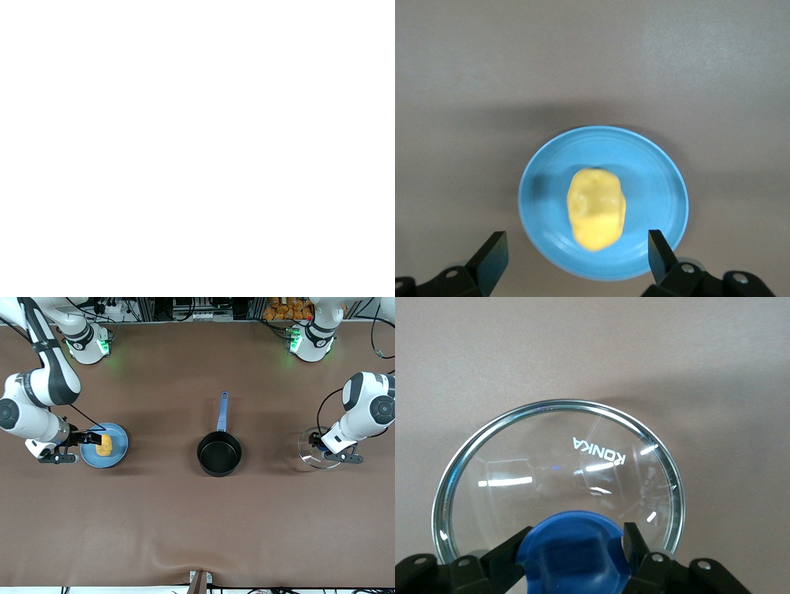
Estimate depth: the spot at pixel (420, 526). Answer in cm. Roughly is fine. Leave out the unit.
26
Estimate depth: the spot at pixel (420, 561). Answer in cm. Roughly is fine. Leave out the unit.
10
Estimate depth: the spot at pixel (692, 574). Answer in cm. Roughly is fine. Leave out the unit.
10
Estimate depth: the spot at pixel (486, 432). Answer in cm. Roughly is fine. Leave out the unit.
17
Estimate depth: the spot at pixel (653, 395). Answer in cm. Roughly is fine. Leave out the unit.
23
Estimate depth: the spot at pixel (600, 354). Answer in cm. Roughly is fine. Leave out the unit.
22
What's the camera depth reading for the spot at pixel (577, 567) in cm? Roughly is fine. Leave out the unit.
14
